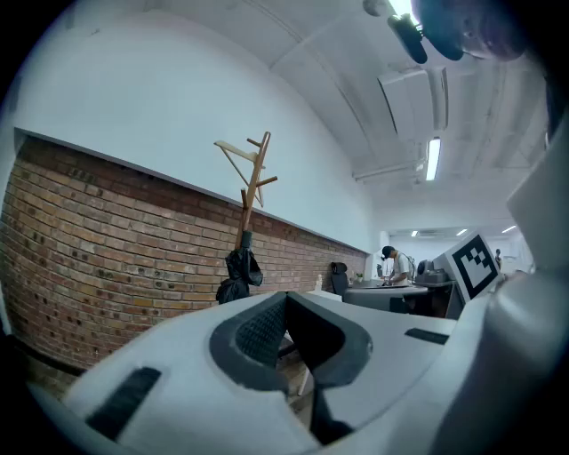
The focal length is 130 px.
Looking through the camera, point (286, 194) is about 44 inches away.
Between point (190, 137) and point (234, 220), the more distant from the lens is point (234, 220).
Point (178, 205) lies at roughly 26 inches from the camera.
